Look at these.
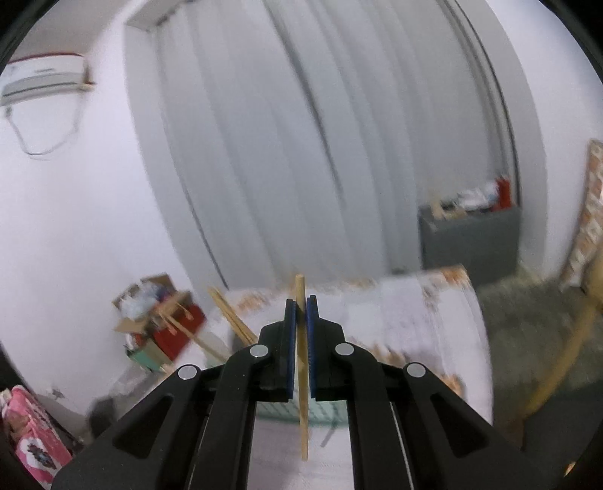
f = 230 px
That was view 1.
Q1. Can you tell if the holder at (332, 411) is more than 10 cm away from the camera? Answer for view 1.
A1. yep

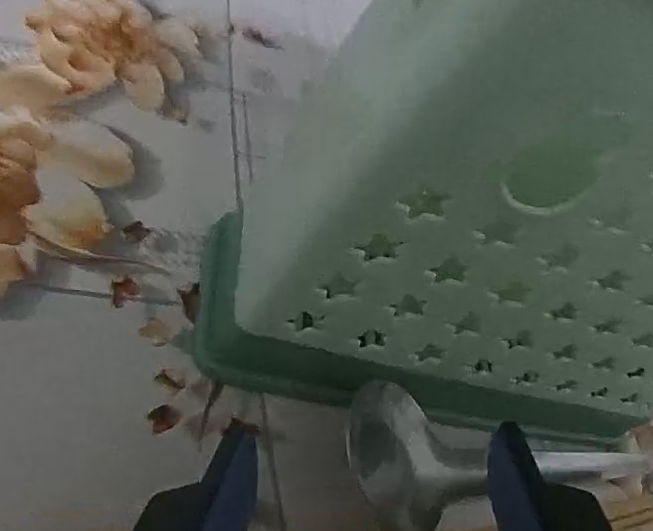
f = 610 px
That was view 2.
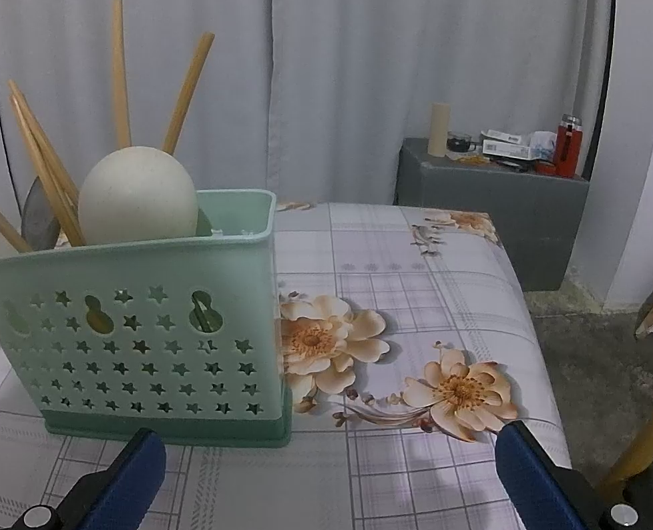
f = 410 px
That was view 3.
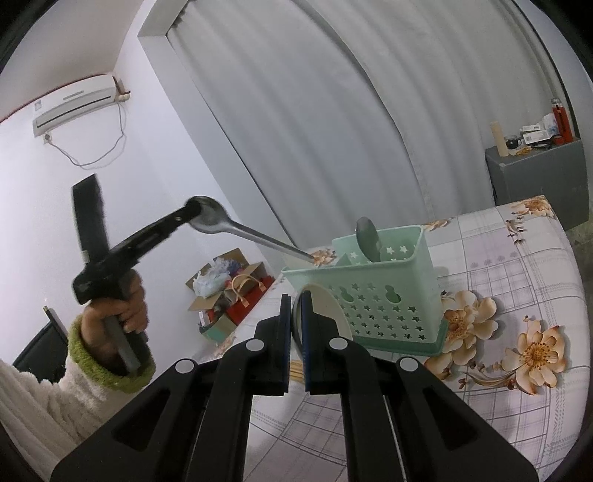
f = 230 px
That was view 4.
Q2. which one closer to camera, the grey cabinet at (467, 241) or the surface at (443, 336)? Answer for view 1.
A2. surface at (443, 336)

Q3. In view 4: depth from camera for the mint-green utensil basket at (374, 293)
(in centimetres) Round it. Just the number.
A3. 21

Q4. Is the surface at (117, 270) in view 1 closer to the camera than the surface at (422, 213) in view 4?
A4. nope

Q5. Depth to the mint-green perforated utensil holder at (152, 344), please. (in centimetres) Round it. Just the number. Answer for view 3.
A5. 19

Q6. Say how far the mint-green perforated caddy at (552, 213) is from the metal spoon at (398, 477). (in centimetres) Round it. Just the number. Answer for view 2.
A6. 8

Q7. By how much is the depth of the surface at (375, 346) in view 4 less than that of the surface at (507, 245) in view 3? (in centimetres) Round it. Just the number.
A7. 86

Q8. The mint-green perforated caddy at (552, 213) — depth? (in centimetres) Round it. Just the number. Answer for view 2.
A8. 11

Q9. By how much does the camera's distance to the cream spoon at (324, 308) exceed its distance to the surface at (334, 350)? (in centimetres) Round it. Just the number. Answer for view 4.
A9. 9

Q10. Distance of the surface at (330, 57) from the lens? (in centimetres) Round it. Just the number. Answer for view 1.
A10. 86

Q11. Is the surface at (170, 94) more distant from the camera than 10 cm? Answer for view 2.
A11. yep

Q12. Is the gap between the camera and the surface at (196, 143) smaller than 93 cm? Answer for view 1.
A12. nope

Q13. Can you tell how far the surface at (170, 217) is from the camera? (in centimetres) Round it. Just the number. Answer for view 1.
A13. 122

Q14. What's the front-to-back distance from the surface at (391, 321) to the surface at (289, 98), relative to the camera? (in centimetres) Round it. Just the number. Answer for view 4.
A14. 89

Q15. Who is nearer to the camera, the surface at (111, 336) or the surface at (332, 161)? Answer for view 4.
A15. surface at (111, 336)

